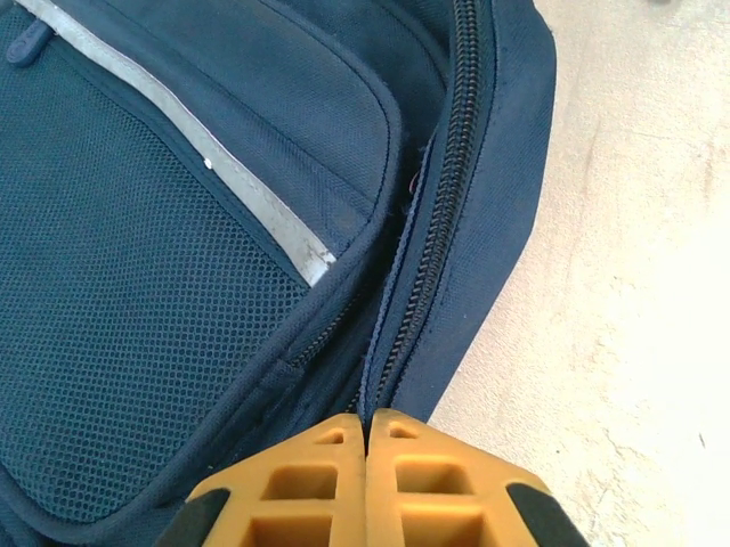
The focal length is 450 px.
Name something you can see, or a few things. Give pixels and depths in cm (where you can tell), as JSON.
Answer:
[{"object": "main zipper", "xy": [439, 228], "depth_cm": 9.9}, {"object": "fine mesh panel", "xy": [127, 309]}]

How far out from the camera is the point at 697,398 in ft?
0.499

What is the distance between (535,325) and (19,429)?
7.10 inches

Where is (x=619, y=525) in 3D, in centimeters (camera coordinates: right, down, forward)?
(8.6, 8.4, 14.7)

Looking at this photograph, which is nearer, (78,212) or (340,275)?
(340,275)

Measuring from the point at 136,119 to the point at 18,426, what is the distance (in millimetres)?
115

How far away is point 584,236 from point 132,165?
0.176 meters

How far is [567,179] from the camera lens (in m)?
0.186

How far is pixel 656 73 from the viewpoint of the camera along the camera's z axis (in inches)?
7.49

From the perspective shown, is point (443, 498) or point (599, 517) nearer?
point (443, 498)

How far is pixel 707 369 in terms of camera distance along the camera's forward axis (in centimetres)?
15.4

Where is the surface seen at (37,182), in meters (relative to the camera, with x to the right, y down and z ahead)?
(-0.131, -0.037, 0.178)

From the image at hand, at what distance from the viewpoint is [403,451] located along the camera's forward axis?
0.073m

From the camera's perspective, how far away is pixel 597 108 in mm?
192

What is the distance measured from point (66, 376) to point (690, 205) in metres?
0.232

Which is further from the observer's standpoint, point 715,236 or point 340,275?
point 715,236

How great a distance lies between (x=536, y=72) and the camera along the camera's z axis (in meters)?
0.119

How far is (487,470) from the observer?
0.067m
